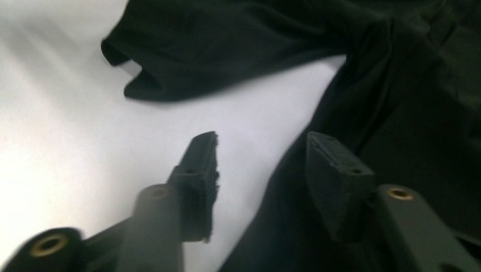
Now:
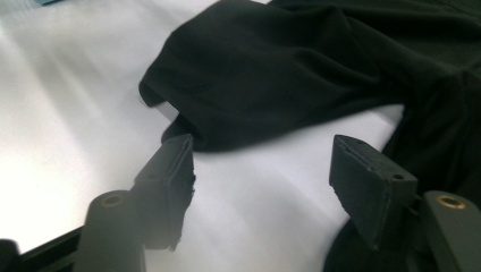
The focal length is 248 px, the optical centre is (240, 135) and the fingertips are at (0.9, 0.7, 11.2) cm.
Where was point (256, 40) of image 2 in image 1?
out of view
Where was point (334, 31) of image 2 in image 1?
out of view
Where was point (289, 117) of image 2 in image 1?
[242, 68]
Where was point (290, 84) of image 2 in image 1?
[242, 36]
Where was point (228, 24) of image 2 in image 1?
out of view
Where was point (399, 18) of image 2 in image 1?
out of view
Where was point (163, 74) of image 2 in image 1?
[128, 35]
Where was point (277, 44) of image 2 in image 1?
[230, 1]
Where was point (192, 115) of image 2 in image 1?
[155, 70]
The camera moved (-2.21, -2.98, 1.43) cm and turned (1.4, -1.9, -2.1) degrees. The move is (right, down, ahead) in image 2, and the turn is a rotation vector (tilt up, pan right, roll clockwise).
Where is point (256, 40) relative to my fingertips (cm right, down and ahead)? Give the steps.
Match in image 1: out of view, so can't triangulate
Estimated depth: about 16.7 cm
Right of the camera = (x - centre x) * depth / focal length = (256 - 240) * 16.7 / 248 = 1.1 cm
Down from the camera = (y - centre y) * depth / focal length = (40 - 135) * 16.7 / 248 = -6.4 cm
From the fingertips = (right, down, depth) - fingertips = (1.1, -6.4, 16.7) - (0.9, 0.7, 11.2) = (0.2, -7.1, 5.5) cm
Between the fingers? no
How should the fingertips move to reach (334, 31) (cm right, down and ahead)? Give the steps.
Match in image 1: out of view, so can't triangulate
Estimated depth: about 16.3 cm
Right of the camera: about 6.2 cm
Down from the camera: about -7.0 cm
From the fingertips = (right, down, depth) - fingertips = (6.2, -7.0, 16.3) - (0.9, 0.7, 11.2) = (5.3, -7.7, 5.1) cm
Between the fingers? no
